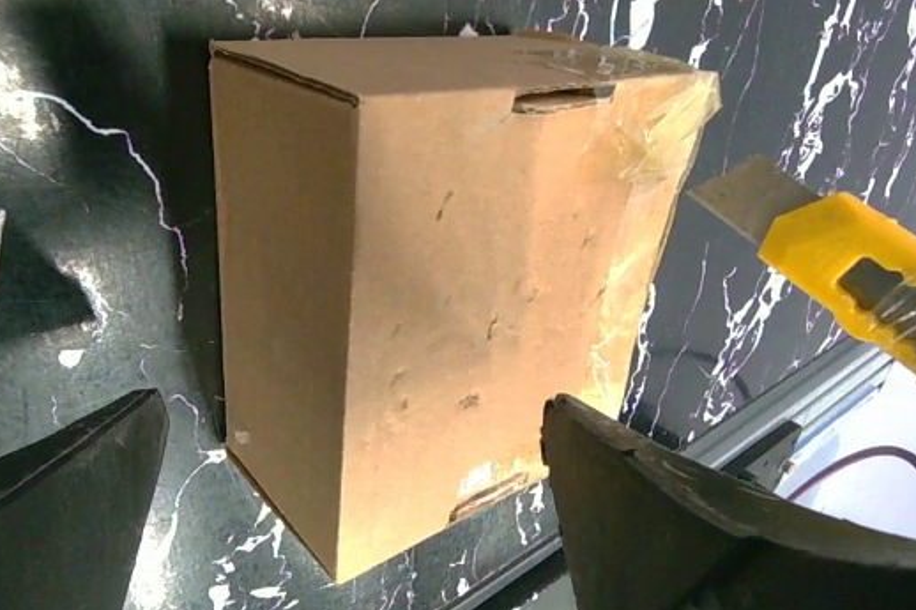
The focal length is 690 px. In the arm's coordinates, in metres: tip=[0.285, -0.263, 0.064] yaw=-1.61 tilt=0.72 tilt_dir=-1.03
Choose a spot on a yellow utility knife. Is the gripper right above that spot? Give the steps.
Yellow utility knife: at (847, 255)
Where the gripper would land: (349, 405)
Error right in the picture ≈ 0.094 m
Error up in the picture ≈ 0.031 m
Picture right, in the arm's axes = (cos(yaw), sin(yaw)) = (cos(-1.61), sin(-1.61)) = (-0.039, -0.999)
Picture up, in the arm's axes = (-sin(yaw), cos(yaw)) = (0.999, -0.039)
Move = error right · picture right + error up · picture up = 0.094 · (-0.039, -0.999) + 0.031 · (0.999, -0.039) = (0.027, -0.095) m
New position = tip + move = (0.285, -0.263) + (0.027, -0.095) = (0.312, -0.358) m
Distance to move = √(0.027² + (-0.095)²) = 0.099 m
Lined up (within 0.02 m)? 0.099 ≥ 0.02, so no
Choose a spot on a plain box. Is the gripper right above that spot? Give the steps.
Plain box: at (448, 207)
Where the gripper would land: (349, 405)
Error right in the picture ≈ 0.016 m
Error up in the picture ≈ 0.045 m
Picture right, in the arm's axes = (cos(yaw), sin(yaw)) = (cos(-1.61), sin(-1.61)) = (-0.039, -0.999)
Picture up, in the arm's axes = (-sin(yaw), cos(yaw)) = (0.999, -0.039)
Move = error right · picture right + error up · picture up = 0.016 · (-0.039, -0.999) + 0.045 · (0.999, -0.039) = (0.044, -0.018) m
New position = tip + move = (0.285, -0.263) + (0.044, -0.018) = (0.329, -0.281) m
Distance to move = √(0.044² + (-0.018)²) = 0.048 m
Lined up (within 0.02 m)? 0.048 ≥ 0.02, so no
